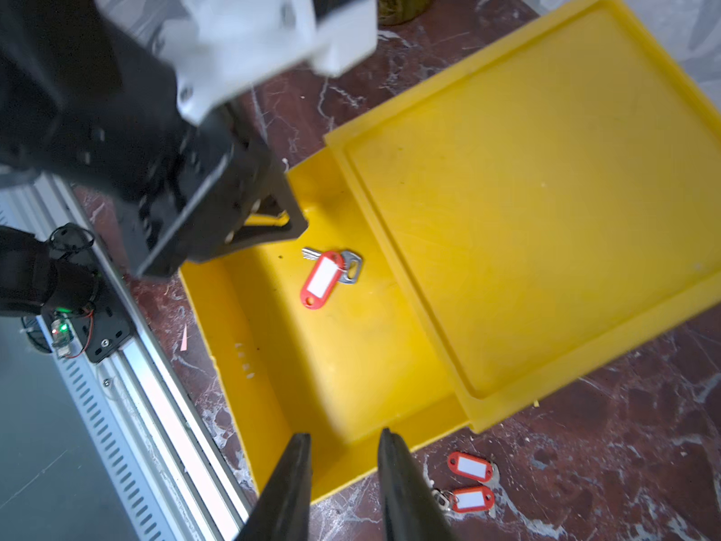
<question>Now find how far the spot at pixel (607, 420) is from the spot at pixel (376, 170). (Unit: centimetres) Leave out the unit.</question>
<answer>38.7</answer>
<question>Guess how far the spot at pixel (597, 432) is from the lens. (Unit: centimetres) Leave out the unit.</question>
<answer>36.0</answer>
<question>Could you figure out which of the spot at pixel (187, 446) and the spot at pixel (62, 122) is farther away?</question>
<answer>spot at pixel (187, 446)</answer>
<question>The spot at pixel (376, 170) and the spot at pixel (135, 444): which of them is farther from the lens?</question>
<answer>spot at pixel (135, 444)</answer>
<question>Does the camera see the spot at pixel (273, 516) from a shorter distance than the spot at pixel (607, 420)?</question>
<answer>Yes.</answer>
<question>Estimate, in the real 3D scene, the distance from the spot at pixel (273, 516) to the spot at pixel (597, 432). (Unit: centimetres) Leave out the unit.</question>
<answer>43.2</answer>
